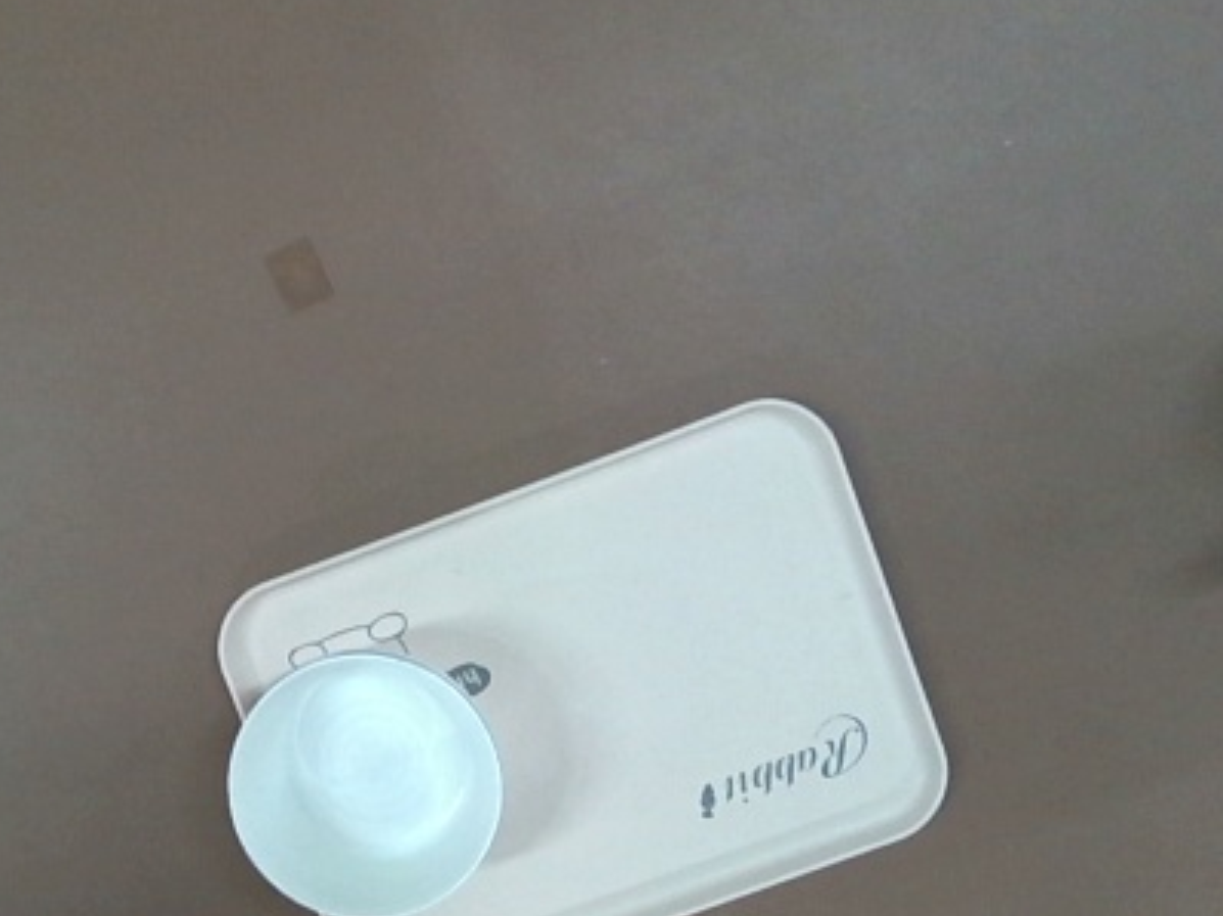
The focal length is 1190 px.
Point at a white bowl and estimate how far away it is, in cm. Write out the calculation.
Pixel: (363, 761)
Edge pixels: (306, 669), (425, 907)
Size in pixels = √((425 − 306)² + (907 − 669)²) = 266 px
Physical size ≈ 11.8 cm
Distance = focal length × physical size ÷ size in pixels = 1190 × 11.8 ÷ 266 = 52.8 cm
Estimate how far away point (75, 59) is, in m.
0.550
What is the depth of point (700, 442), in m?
0.552
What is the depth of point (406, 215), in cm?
55.1
